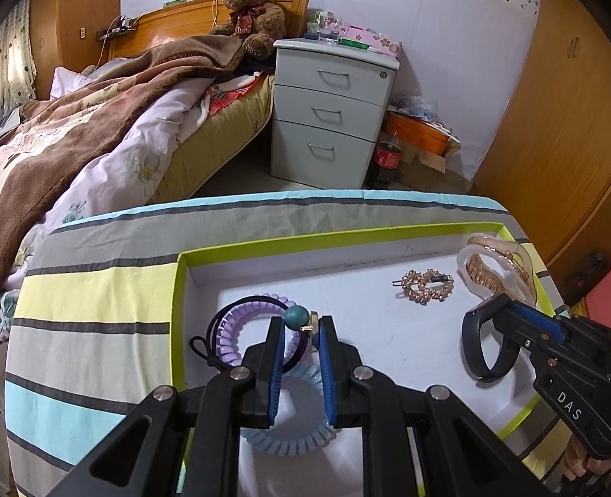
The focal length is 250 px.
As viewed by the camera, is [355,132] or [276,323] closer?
[276,323]

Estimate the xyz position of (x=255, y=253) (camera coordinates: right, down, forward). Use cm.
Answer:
(-2.9, 0.3, 14.4)

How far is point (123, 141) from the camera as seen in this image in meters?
0.346

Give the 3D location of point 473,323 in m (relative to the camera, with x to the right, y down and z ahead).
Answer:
(0.105, 0.046, 0.127)

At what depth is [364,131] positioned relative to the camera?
78.5 centimetres

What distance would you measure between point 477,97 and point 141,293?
1.417 m

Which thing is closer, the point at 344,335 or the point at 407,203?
the point at 344,335

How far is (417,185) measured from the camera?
3.563ft

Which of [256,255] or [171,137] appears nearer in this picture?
[256,255]

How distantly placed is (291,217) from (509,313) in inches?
7.18

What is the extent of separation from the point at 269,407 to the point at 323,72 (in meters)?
0.854

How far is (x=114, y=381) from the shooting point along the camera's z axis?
102 millimetres

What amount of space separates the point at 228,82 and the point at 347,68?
38.3 centimetres

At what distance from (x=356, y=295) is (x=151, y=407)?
134 mm

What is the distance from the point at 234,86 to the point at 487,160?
1.218m

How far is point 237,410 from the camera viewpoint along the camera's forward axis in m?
0.060

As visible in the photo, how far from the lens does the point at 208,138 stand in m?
0.586

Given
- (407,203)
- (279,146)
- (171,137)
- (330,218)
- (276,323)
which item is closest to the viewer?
(276,323)

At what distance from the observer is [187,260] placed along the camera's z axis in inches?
5.20

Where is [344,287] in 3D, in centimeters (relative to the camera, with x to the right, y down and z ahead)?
(2.6, 2.6, 16.2)

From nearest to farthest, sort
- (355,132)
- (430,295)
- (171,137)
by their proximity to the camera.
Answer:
1. (430,295)
2. (171,137)
3. (355,132)

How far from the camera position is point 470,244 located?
167 mm

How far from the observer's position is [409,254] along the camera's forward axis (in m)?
0.182
